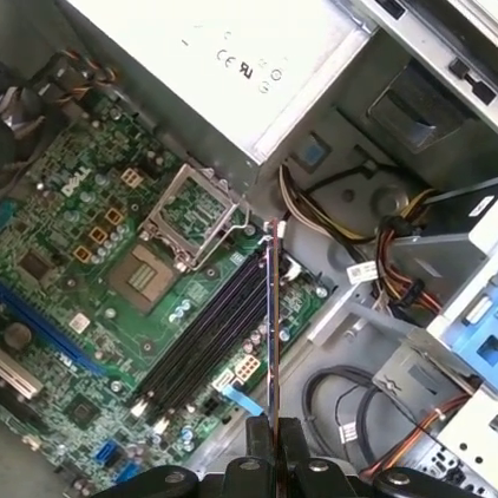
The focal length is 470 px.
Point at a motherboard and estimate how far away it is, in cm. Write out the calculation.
Location: (97, 318)
Opposite edges: (8, 425), (225, 187)
Span in the image = sqrt((225 - 8)^2 + (425 - 187)^2) = 322 px
True span ≈ 24.7 cm
Distance = focal length * true span / span in the image = 470 * 24.7 / 322 = 36.1 cm
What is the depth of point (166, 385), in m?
0.353
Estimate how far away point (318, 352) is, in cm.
37.5
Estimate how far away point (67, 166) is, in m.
0.347
